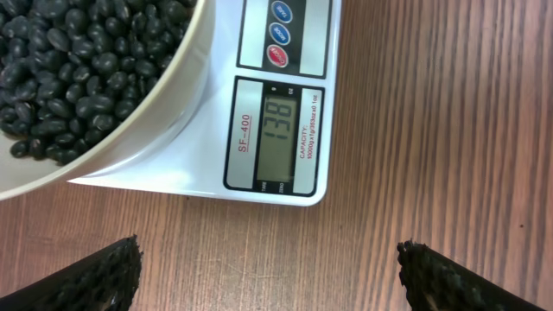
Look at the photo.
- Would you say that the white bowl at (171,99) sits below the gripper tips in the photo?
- No.
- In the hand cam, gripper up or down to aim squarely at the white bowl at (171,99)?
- Up.
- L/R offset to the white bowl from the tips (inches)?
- 1.4 inches left.
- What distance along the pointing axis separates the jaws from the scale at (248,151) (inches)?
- 3.2 inches.
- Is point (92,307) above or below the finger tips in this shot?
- Below.
